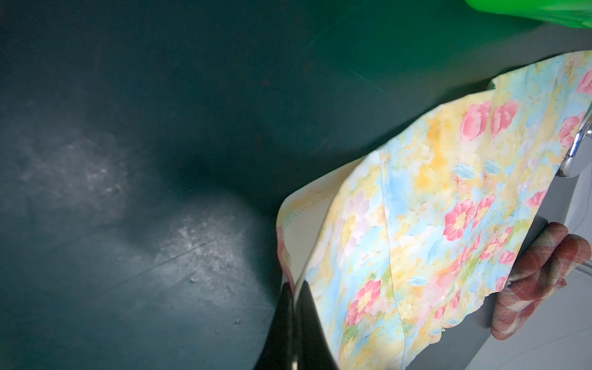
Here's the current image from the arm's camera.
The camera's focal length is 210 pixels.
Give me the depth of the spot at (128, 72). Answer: approx. 7.3 centimeters
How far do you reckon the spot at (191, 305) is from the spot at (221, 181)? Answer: approx. 7.2 centimeters
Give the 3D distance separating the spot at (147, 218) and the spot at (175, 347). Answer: approx. 8.3 centimeters
